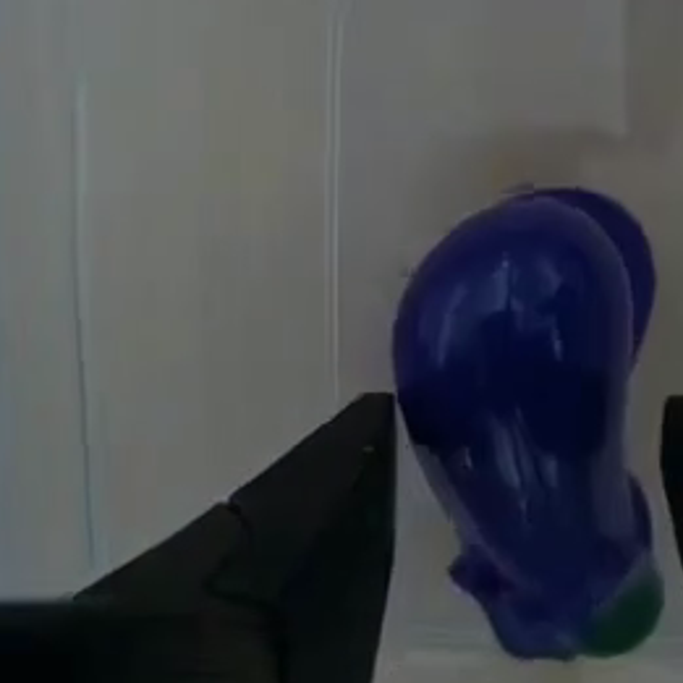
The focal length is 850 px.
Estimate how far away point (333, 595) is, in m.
0.074
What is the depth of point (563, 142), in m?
0.133
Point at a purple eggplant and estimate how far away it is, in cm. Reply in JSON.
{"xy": [527, 383], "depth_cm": 10.1}
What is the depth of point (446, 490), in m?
0.109
